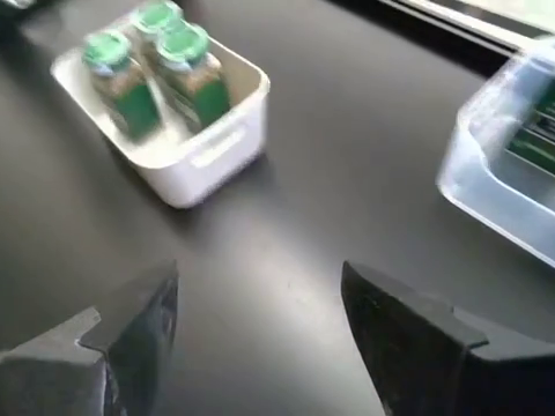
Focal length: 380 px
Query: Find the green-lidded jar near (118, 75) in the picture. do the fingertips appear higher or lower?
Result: lower
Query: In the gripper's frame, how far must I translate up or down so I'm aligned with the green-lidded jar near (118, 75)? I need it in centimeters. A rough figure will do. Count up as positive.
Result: 5
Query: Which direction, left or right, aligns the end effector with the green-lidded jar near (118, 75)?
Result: left
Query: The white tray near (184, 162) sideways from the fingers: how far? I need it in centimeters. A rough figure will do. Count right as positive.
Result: -5
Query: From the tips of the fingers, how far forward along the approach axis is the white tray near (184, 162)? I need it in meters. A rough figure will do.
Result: 0.20
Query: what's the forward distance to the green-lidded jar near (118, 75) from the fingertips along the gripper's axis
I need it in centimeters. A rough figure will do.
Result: 26
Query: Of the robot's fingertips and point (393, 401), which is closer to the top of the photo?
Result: the robot's fingertips
